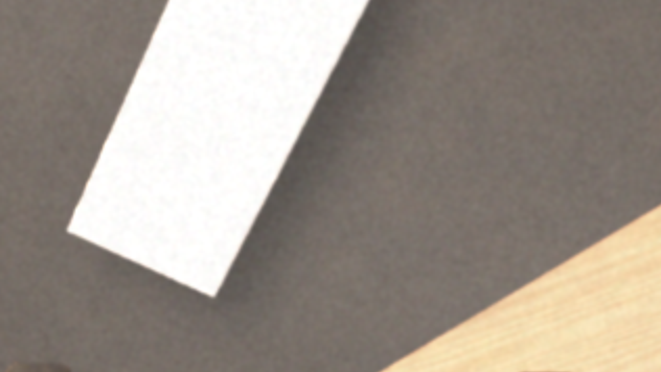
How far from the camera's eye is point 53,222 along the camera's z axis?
0.269 metres

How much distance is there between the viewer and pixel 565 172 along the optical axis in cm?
26.5

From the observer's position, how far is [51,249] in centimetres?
27.2

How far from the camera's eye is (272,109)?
0.230 metres

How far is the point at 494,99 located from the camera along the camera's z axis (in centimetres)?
25.8

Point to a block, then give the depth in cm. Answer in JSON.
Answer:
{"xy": [231, 76], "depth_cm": 22.7}
